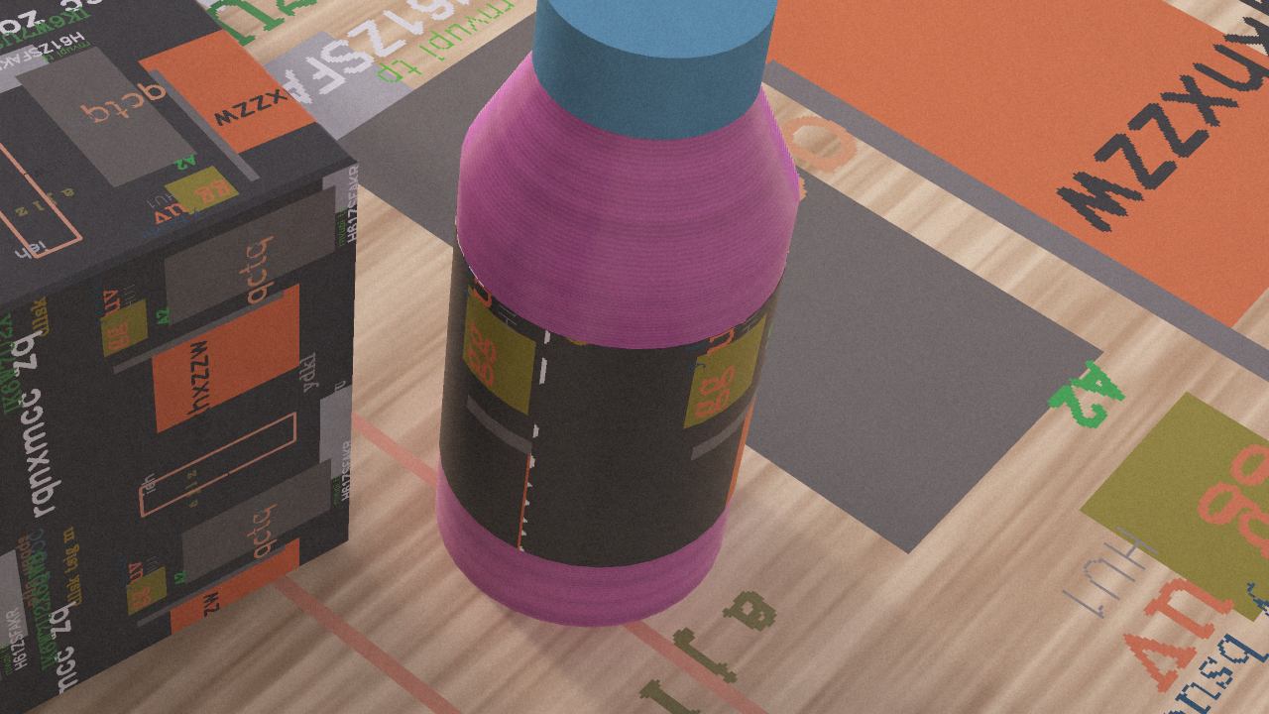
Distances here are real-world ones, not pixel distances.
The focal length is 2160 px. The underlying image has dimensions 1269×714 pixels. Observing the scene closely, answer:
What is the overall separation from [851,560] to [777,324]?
0.172ft

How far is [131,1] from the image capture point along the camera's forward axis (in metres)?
0.29

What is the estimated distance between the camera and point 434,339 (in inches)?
14.44

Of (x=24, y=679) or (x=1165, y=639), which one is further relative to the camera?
(x=1165, y=639)

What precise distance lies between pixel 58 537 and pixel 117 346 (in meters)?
0.03

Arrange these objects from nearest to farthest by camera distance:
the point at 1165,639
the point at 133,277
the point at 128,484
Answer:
the point at 133,277, the point at 128,484, the point at 1165,639

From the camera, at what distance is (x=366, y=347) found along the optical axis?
0.36 metres

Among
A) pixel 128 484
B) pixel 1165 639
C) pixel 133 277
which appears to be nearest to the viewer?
pixel 133 277

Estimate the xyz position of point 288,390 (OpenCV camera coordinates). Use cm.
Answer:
(-4.8, 0.5, 29.9)

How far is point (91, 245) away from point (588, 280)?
0.06 meters

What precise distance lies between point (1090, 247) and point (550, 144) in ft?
0.52

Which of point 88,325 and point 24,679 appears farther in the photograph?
point 24,679

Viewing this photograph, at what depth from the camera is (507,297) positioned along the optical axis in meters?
0.29

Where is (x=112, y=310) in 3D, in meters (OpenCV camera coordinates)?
(-0.064, -0.006, 0.265)

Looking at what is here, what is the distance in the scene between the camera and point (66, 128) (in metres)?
0.28

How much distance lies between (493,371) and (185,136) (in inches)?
2.08

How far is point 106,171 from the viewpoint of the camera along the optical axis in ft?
0.89

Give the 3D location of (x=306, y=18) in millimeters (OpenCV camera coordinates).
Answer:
(-64, -66, 422)

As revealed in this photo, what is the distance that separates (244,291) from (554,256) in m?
0.04

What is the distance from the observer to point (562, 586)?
1.057 ft

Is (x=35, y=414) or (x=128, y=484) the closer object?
(x=35, y=414)

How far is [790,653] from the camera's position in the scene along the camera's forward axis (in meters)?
0.33

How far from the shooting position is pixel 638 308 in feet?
0.92
